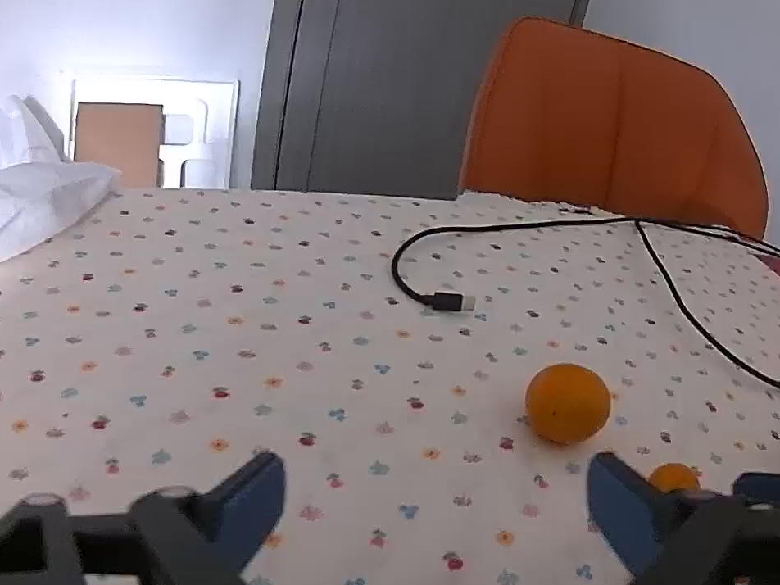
**Question:** Pick the nearer of the white plastic bag at <6, 139> and the orange at <567, 401>.
**Answer:** The orange is closest.

**Question:** Quick check: width of the orange at <567, 401>?
**Answer:** I'd put it at 0.039 meters.

